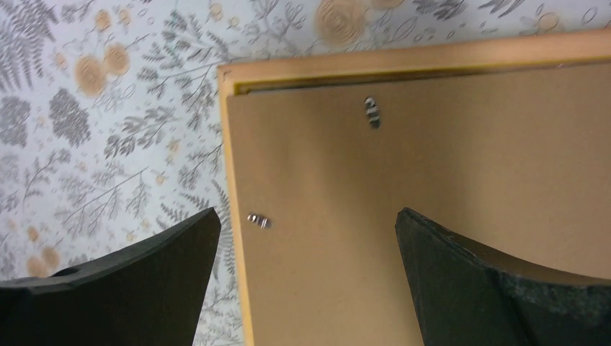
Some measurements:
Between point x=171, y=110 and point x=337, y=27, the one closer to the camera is point x=337, y=27.
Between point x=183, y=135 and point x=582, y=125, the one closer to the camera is point x=582, y=125.
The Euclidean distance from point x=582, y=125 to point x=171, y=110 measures 32.4 centimeters.
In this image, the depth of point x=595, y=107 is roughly 19.6 centimeters.
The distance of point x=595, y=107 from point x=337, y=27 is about 17.9 centimeters.
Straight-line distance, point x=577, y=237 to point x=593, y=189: 3.4 centimeters.
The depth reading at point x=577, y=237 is 20.9 centimeters.
